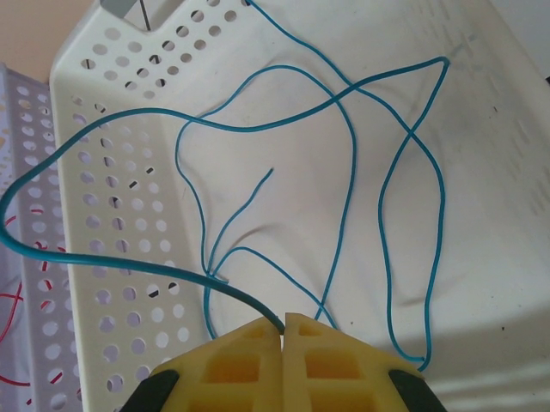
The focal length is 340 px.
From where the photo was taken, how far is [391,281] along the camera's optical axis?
165mm

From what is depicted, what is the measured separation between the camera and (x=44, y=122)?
0.946ft

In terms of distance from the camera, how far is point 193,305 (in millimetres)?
227

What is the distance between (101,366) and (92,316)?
0.025 m

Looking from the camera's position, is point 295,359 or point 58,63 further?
point 58,63

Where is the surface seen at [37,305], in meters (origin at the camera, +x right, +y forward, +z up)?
(-0.151, 0.214, -0.061)

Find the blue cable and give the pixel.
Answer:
(353, 163)

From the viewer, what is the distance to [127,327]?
0.187 m

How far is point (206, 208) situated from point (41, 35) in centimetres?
30.3

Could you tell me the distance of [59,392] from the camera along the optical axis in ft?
0.658

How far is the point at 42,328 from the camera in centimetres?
21.0

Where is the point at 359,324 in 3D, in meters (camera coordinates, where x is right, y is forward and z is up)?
(0.043, 0.171, -0.058)

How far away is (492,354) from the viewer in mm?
138

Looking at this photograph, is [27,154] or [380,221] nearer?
[380,221]

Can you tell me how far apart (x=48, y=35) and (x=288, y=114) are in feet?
1.068

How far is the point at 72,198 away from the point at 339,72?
0.169 meters

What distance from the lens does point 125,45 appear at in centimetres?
21.8

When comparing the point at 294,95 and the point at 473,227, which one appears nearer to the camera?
the point at 473,227
